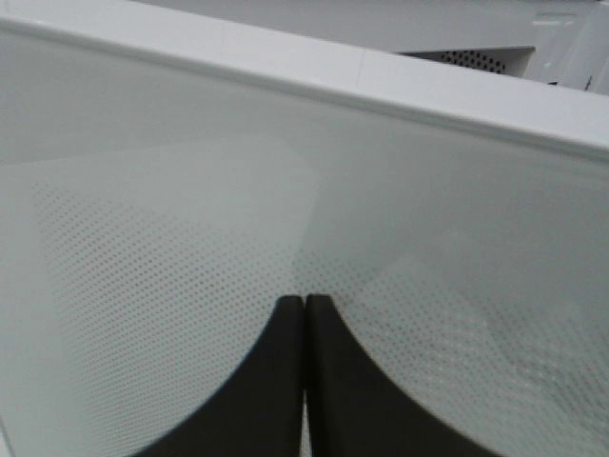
Along the viewing direction, how far away is point column 316, row 320?
A) 35mm
B) 170mm
C) 60mm
D) 101mm
=> D
Along the viewing direction, how far away is point column 389, row 398?
A) 16mm
B) 35mm
C) 73mm
D) 155mm
=> C
Along the viewing direction, how far away is point column 349, row 390?
A) 76mm
B) 135mm
=> A
Along the viewing direction, how far away is point column 245, row 429?
A) 65mm
B) 129mm
C) 32mm
D) 260mm
=> A
Along the viewing direction, how far away is point column 225, row 404?
A) 72mm
B) 10mm
C) 37mm
D) 19mm
=> A
Along the viewing direction, how far away is point column 465, row 442?
A) 112mm
B) 60mm
C) 210mm
=> B
